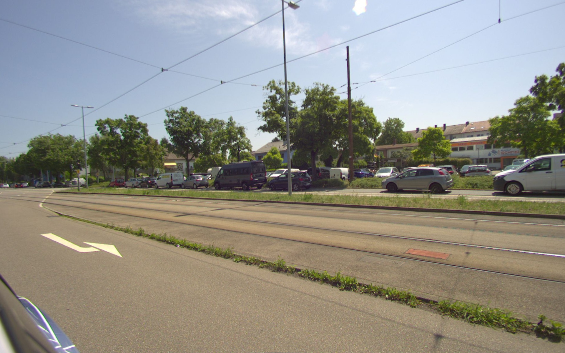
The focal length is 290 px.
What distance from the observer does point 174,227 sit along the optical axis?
31.8 ft

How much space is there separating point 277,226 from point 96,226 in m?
6.72

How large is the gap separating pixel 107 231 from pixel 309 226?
6439mm

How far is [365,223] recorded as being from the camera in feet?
28.5

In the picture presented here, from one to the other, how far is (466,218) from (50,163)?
91661mm

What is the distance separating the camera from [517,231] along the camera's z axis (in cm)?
683

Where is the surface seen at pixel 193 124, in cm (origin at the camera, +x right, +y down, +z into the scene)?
(-1098, -641, 3826)

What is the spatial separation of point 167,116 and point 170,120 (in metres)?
0.60

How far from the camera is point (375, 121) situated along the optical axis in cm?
4947

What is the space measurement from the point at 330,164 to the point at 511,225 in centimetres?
4430

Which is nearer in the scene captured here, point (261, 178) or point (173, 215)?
point (173, 215)

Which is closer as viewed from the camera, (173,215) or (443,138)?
(173,215)

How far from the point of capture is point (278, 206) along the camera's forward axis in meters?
13.7

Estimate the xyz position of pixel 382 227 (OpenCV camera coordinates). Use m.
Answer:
(2.79, 1.36, 7.87)

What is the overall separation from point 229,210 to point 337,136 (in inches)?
619

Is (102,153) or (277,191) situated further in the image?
(102,153)

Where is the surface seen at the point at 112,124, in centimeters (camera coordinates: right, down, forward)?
(-3007, -901, 5341)

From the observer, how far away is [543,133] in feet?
108

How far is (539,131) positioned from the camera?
33575 millimetres

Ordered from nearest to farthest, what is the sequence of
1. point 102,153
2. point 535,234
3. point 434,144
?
point 535,234 < point 434,144 < point 102,153

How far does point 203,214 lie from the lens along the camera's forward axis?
12381mm

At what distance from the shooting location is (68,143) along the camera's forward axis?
7193cm

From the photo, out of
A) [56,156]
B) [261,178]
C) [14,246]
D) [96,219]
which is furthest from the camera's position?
[56,156]
